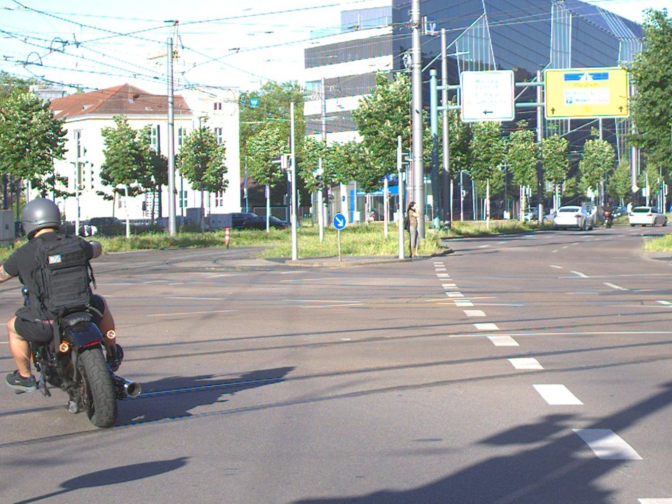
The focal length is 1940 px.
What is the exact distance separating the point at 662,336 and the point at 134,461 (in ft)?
35.6

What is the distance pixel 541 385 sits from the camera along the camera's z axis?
625 inches

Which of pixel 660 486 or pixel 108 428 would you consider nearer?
pixel 660 486

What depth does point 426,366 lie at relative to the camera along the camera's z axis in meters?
17.9

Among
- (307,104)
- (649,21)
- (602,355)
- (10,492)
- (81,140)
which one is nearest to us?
(10,492)

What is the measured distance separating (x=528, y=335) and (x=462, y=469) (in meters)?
10.8

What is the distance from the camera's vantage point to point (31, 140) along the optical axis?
7318cm

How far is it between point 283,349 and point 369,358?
1725mm

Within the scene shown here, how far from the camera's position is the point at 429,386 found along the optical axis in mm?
15967

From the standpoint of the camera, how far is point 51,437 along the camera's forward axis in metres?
12.9

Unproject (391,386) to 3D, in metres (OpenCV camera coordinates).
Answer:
(0.46, 1.10, 15.96)

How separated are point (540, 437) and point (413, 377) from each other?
14.4 ft

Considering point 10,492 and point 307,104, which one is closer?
point 10,492

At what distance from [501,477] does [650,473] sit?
33.9 inches

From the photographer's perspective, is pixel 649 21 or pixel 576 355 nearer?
pixel 576 355

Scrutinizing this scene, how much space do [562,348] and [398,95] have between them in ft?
168

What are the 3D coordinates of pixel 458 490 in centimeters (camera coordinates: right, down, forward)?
(65, 126, 1026)

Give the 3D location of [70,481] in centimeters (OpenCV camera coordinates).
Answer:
(-145, 125, 1065)

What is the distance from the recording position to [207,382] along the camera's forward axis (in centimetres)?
1662

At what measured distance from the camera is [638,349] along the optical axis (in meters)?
19.7

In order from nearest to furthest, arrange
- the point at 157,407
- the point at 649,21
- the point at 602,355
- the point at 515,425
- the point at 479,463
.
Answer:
the point at 479,463 < the point at 515,425 < the point at 157,407 < the point at 602,355 < the point at 649,21

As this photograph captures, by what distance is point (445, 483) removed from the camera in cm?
1046

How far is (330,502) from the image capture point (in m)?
9.84
